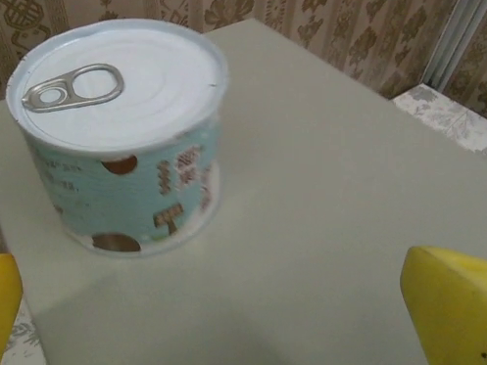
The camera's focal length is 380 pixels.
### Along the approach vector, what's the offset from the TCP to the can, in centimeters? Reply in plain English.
Estimated 2.8 cm.

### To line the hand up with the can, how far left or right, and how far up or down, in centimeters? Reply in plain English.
Shift it 2.5 cm left and 2.0 cm up.

